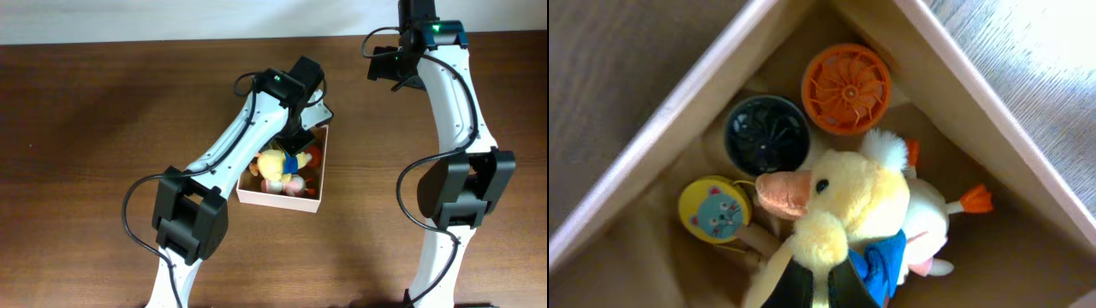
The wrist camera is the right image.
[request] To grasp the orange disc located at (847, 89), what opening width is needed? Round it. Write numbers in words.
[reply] five centimetres
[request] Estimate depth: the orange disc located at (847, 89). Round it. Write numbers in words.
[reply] sixteen centimetres
